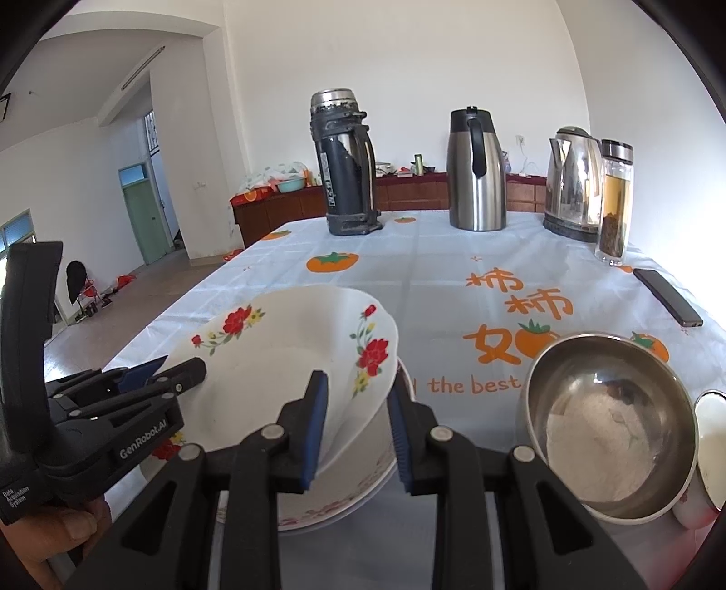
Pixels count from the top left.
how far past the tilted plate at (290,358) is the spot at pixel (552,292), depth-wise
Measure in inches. Around 3.6 inches.
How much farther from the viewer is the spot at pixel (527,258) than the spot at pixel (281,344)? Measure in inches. Around 6.8 inches.
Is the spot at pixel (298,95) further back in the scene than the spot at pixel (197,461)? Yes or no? Yes.
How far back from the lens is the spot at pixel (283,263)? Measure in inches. Around 19.9 inches.
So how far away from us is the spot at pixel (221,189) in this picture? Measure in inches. Around 113.8 inches.
